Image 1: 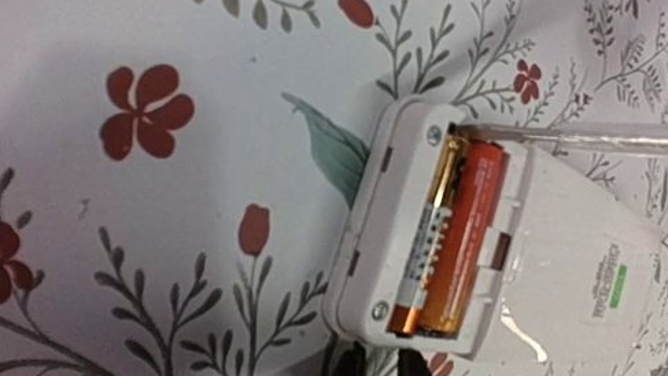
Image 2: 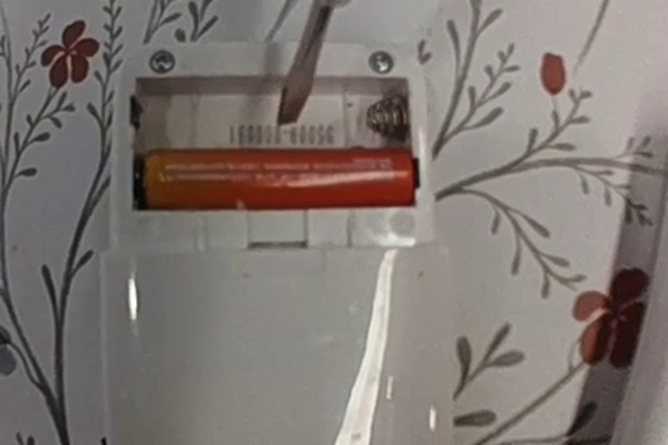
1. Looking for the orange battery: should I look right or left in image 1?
right
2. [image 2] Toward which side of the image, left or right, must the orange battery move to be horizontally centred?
right
